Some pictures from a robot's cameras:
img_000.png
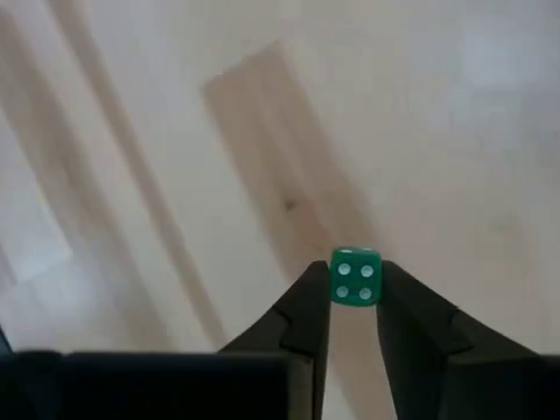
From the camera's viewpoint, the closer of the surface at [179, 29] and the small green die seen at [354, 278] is the small green die seen at [354, 278].
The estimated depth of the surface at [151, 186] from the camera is 16.6 cm.
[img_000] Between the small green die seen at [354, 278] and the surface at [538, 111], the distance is 9.3 cm.
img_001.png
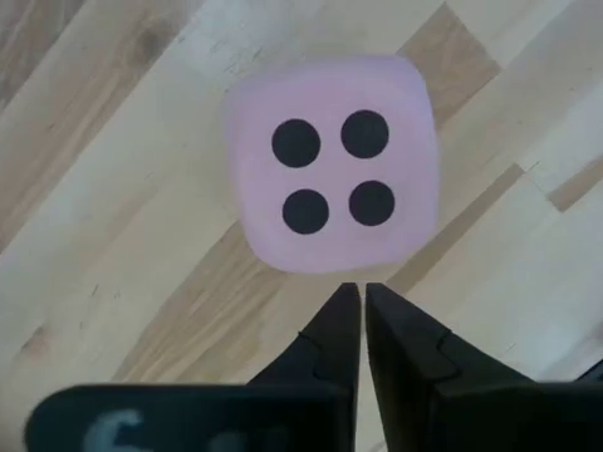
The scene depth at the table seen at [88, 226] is 24.3 cm.
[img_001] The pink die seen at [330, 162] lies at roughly 14.8 cm from the camera.
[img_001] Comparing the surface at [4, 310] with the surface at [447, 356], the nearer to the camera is the surface at [447, 356].
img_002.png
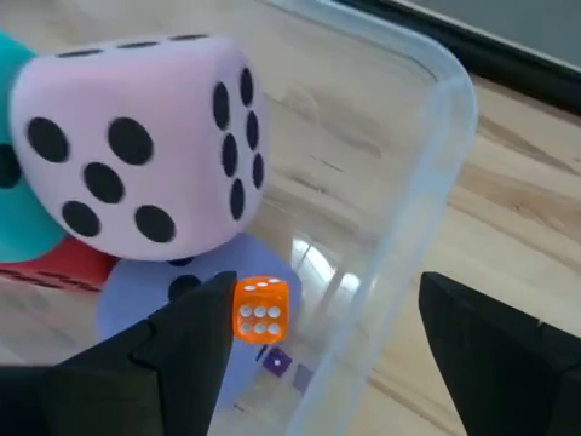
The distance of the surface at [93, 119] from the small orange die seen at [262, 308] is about 8.9 cm.
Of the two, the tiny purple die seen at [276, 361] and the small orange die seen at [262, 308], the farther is the tiny purple die.
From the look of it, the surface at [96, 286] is 23.8 cm from the camera.
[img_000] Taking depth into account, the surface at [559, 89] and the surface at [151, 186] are 15.9 cm apart.
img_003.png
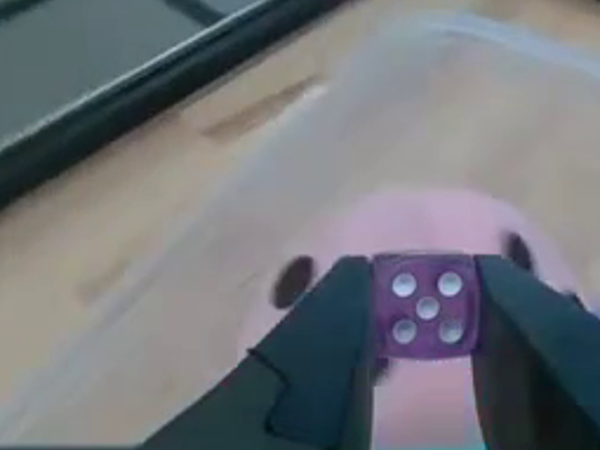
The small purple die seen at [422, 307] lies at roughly 10.0 cm from the camera.
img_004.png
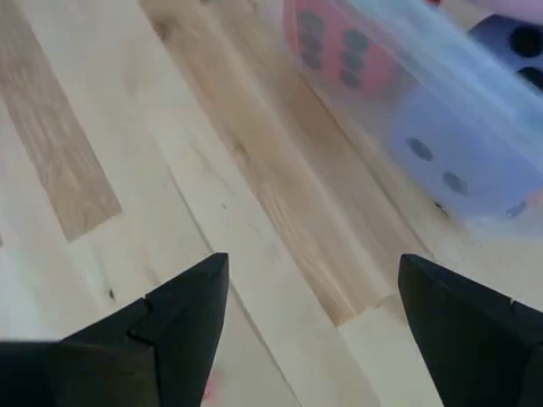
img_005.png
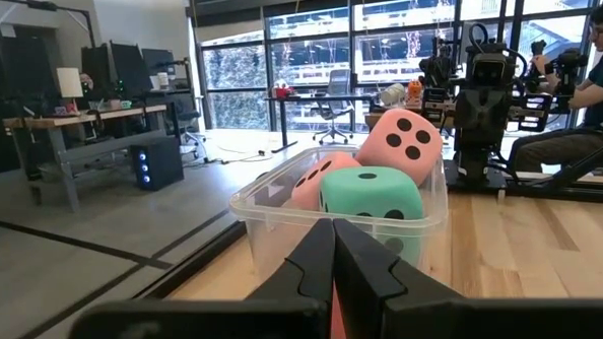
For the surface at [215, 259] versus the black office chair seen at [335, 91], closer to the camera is the surface at [215, 259].
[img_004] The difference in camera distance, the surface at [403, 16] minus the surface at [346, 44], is -9.3 cm.
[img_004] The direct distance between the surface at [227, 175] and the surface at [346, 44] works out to 11.7 cm.
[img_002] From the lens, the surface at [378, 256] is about 27.1 cm away.
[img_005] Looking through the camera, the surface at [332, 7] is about 496.1 cm away.
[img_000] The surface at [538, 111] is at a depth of 12.4 cm.
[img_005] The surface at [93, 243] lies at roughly 243.5 cm from the camera.
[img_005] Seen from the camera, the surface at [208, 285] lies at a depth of 42.4 cm.
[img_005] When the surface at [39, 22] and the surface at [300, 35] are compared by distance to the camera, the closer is the surface at [39, 22].
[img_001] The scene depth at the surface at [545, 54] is 20.6 cm.
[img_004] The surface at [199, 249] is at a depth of 25.7 cm.
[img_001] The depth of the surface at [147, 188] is 23.5 cm.
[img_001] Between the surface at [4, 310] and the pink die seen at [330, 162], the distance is 23.6 cm.
